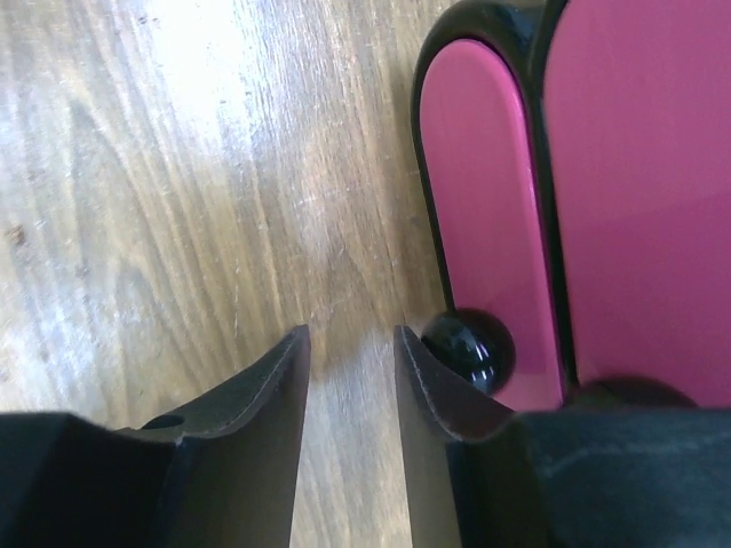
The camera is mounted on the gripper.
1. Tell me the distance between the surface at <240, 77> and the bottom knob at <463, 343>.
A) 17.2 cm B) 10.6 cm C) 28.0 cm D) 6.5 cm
B
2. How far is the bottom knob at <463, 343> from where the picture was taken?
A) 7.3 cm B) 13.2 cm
B
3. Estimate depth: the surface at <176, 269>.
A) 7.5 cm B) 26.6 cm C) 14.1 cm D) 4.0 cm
C
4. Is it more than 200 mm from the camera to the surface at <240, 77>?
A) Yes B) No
B
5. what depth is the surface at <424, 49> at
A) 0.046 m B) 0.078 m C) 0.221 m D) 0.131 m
D
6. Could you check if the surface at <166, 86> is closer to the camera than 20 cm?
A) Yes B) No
A
